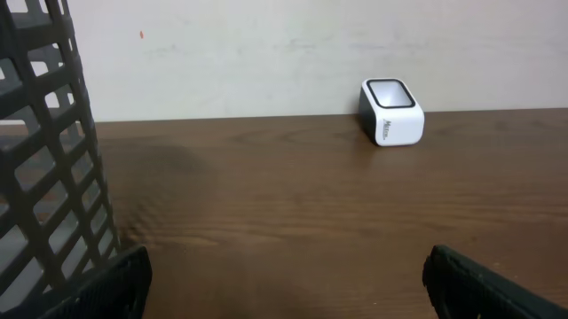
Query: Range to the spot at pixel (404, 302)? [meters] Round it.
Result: It's about 0.26 meters away.
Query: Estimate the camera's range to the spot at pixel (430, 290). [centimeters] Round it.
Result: It's roughly 9 centimeters from the lens.
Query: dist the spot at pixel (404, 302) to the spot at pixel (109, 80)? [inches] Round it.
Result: Around 23 inches.
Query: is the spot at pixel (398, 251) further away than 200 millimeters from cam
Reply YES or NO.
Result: YES
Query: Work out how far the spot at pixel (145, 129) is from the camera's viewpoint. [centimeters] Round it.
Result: Roughly 54 centimeters.
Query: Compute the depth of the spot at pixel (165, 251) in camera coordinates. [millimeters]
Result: About 300 millimeters from the camera.
